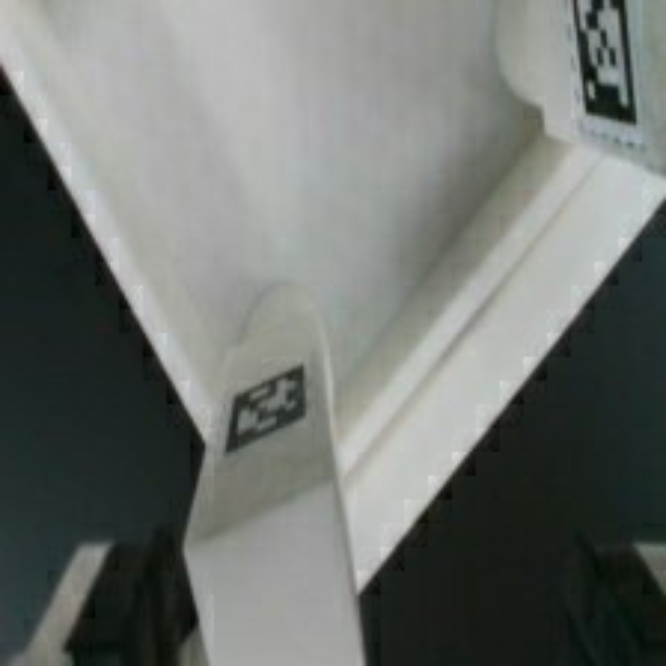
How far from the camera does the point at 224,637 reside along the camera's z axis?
0.299ft

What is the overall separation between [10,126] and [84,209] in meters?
0.048

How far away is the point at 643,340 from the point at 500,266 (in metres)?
0.083

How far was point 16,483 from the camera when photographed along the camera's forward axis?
18.1 centimetres

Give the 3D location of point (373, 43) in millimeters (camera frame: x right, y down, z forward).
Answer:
(12, -56, 163)

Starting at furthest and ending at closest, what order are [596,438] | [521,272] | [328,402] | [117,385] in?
[596,438], [117,385], [521,272], [328,402]

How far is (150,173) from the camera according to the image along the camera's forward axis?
16.3 cm

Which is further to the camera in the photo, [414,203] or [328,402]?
[414,203]

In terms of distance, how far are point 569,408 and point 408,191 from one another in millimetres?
88

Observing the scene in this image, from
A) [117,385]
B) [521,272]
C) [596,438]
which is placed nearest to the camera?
[521,272]

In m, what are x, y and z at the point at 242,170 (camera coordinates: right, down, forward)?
(-0.034, -0.031, 0.166)

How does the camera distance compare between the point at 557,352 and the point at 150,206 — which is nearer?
the point at 150,206

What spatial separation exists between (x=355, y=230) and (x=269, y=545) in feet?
0.318

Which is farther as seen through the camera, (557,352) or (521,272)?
(557,352)

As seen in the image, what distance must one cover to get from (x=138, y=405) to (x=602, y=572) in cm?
15.7

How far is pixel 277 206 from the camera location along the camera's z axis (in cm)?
17.0

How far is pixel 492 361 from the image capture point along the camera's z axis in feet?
0.525

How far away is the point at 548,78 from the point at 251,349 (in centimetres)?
10.1

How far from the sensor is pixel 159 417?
18.1 centimetres

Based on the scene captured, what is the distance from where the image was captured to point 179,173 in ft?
0.539

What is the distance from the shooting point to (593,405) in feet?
0.647

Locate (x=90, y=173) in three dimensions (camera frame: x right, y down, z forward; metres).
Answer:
(-0.072, -0.025, 0.137)

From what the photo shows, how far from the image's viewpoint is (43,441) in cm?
17.9
